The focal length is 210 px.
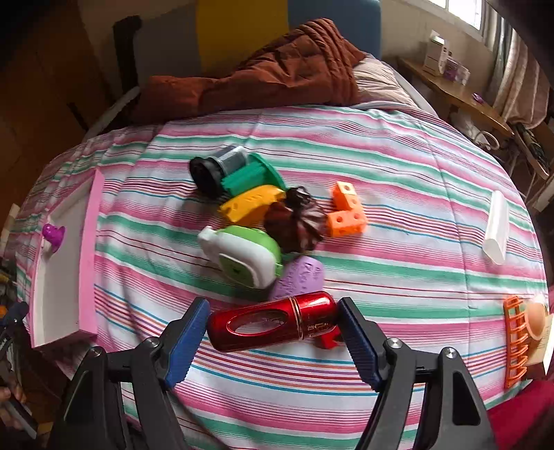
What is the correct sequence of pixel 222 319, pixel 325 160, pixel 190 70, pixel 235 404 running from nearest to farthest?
pixel 222 319 → pixel 235 404 → pixel 325 160 → pixel 190 70

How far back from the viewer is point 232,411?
143 millimetres

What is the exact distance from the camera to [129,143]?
35.3 cm

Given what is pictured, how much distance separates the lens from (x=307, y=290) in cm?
17.2

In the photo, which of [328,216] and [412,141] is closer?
[328,216]

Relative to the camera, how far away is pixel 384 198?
0.240 metres

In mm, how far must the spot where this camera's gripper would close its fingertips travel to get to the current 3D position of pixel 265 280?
46

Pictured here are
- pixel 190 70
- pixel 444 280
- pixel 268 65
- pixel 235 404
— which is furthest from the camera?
pixel 190 70

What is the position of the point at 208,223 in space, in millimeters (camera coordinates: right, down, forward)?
(-73, -21, 238)

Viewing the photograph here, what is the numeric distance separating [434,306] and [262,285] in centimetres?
18.6

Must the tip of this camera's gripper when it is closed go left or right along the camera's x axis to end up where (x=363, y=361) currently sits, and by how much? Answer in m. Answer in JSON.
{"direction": "right", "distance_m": 0.034}

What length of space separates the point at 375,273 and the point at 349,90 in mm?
383

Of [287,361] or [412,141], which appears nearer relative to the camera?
[287,361]

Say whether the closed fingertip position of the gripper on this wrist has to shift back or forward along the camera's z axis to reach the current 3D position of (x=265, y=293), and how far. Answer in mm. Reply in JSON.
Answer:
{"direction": "forward", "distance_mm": 69}

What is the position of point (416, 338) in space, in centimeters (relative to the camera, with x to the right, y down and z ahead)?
(14.3, 9.7, 16.0)

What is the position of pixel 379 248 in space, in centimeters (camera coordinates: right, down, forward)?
(11.8, 0.8, 21.3)

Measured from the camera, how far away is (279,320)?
0.098 meters

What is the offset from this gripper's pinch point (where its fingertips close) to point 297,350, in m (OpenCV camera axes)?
(0.021, 0.059, 0.041)

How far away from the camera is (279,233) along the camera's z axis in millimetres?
194

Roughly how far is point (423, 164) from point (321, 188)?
195 millimetres

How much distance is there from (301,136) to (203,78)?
261 millimetres

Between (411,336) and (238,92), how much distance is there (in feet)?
1.476

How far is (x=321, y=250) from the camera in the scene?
0.712ft

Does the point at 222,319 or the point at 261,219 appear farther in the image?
the point at 261,219

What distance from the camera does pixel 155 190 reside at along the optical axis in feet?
0.891

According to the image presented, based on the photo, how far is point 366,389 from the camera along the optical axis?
0.474 ft

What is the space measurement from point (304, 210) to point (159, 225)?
6.97 inches
